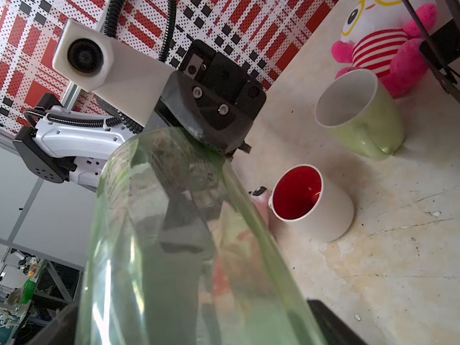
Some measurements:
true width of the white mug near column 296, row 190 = 2.8 inches
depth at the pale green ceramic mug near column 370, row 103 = 12.2 inches
